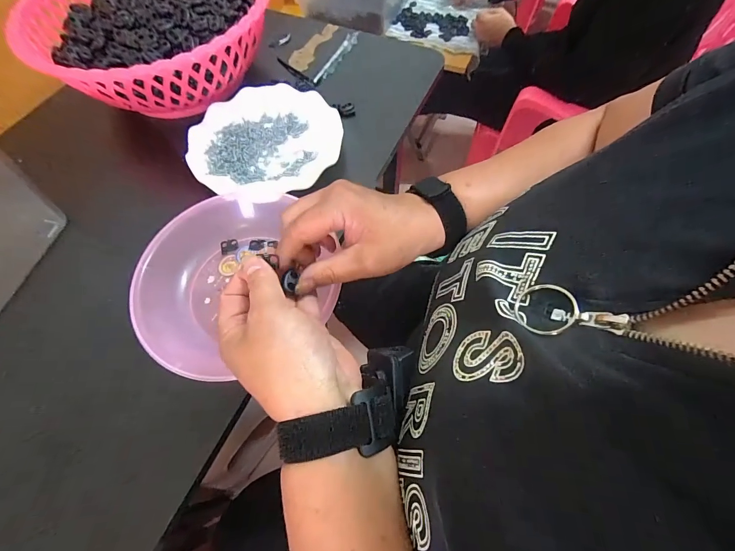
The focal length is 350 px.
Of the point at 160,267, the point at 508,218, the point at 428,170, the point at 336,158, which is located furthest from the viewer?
the point at 428,170

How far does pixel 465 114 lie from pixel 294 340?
1.06 meters

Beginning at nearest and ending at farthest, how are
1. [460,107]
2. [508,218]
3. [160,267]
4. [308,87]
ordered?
1. [508,218]
2. [160,267]
3. [308,87]
4. [460,107]

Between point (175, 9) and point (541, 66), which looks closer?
point (175, 9)

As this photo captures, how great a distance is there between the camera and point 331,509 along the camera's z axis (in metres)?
0.17

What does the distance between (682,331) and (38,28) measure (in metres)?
0.68

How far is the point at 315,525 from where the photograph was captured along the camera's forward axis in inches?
6.63

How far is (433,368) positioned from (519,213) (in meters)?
0.13

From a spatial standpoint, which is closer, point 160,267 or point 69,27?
point 160,267

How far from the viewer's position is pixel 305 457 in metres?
0.18

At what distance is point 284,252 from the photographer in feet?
0.84

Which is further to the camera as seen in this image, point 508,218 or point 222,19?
point 222,19

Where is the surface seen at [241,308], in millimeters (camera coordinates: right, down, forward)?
(-90, 23, 246)

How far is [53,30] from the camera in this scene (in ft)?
1.42

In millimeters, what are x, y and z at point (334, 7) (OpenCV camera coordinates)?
(-87, -712, 923)

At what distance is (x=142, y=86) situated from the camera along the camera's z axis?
14.90 inches

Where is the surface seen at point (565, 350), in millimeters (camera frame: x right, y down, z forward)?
(92, 35, 161)

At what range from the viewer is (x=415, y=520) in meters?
0.18

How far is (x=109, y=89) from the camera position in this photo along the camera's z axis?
38.0cm

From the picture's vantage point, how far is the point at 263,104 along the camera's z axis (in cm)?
45.8

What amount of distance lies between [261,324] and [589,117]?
1.137 feet

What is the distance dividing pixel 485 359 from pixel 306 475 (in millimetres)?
110

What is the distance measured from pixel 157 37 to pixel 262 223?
0.805 feet
